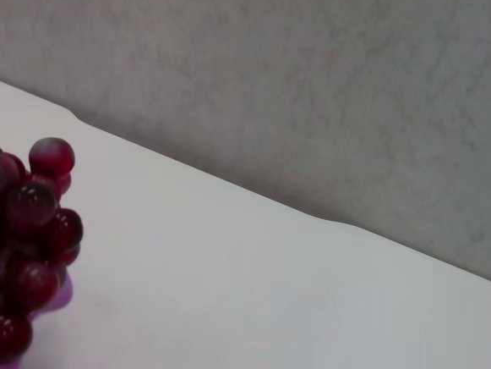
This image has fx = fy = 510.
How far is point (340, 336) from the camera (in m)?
0.367
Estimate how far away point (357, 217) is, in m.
0.581
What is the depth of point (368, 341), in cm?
37.1
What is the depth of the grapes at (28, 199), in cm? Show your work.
Actual span ≈ 1.9 cm
Edge pixels: (23, 183), (37, 228)
Apparent span = √((37 − 23)² + (228 − 183)²) = 47 px
Depth = focal length × actual span / apparent span = 510 × 1.9 / 47 = 20.6 cm
